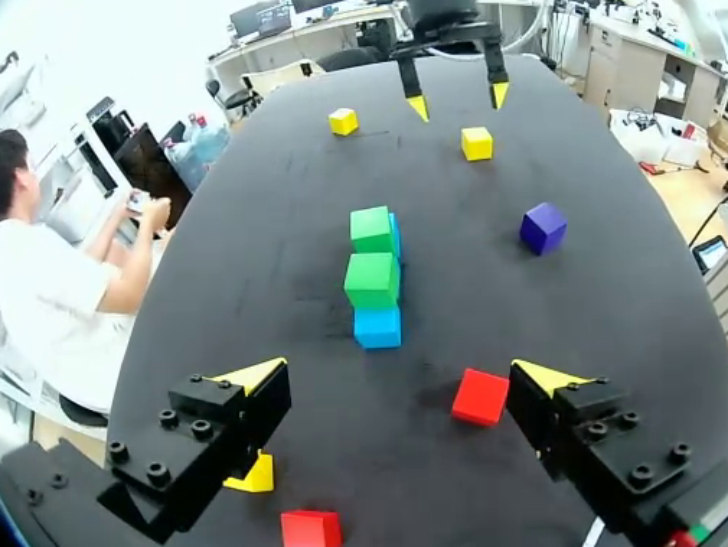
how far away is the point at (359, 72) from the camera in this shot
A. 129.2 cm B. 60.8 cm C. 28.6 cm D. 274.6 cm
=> B.
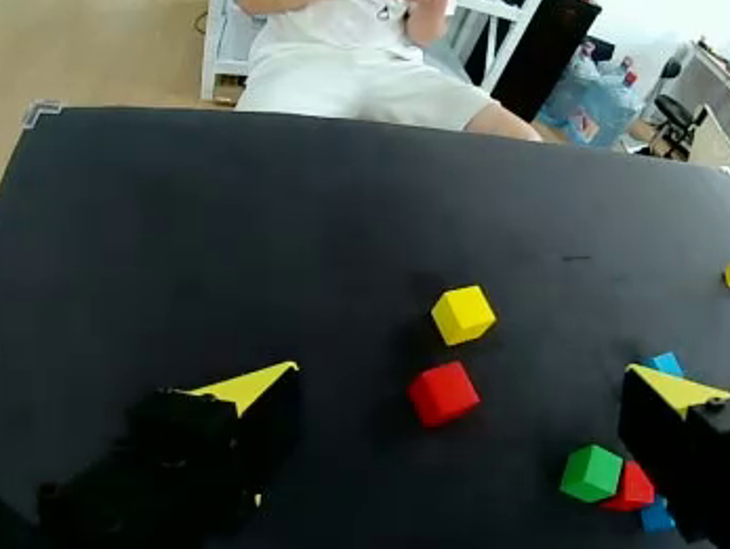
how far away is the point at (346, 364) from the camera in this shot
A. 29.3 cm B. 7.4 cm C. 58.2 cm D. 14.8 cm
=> A.
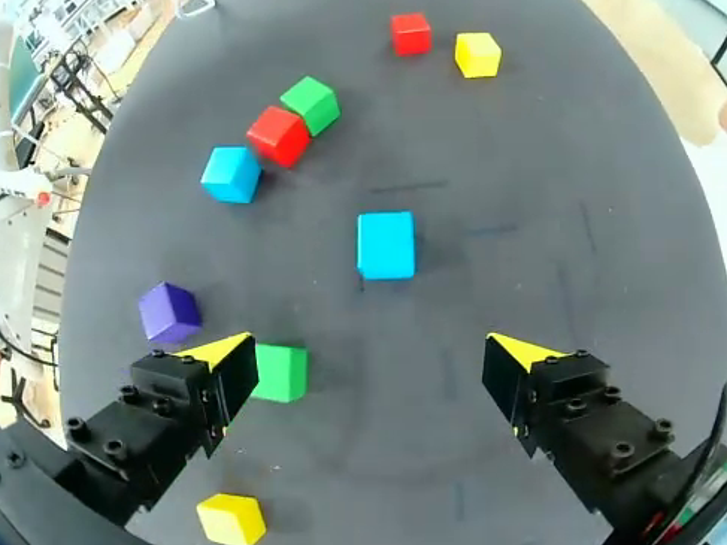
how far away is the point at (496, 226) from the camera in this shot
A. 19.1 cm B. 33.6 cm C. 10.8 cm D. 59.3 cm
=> A.
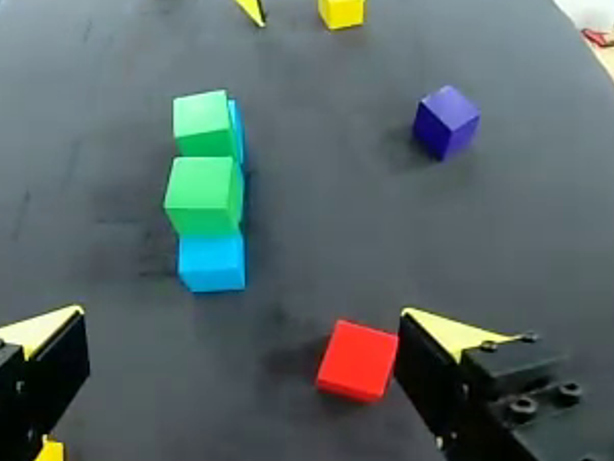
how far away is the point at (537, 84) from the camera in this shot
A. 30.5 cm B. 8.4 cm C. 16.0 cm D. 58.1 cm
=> A.
